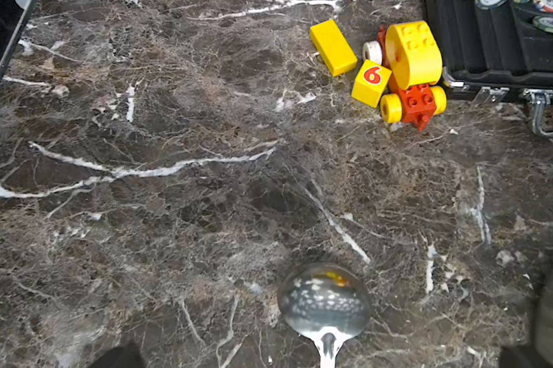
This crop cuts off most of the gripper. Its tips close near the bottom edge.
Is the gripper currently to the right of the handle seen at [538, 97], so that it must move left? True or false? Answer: false
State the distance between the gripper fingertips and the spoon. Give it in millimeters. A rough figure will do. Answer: 186 mm
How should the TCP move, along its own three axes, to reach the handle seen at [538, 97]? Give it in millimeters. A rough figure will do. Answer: right by 219 mm, down by 33 mm, forward by 290 mm
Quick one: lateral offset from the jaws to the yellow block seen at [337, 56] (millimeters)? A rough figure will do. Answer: right by 19 mm
